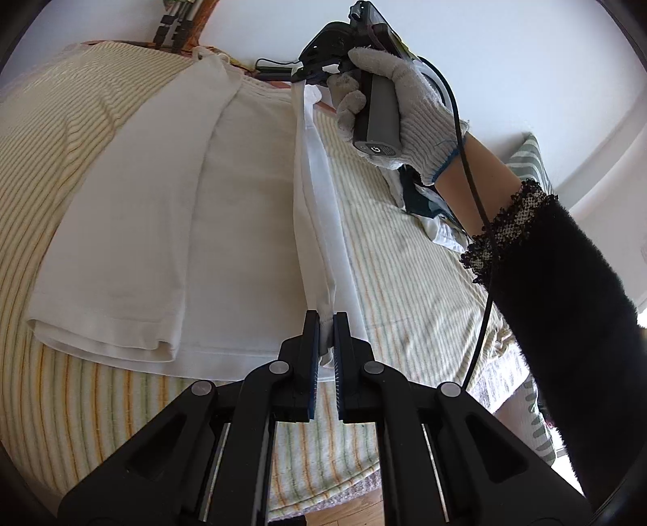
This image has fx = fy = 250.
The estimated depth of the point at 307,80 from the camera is 27.6 centimeters.
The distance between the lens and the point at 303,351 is 8.5 centimeters.
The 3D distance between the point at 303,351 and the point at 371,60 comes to 23.1 centimeters.
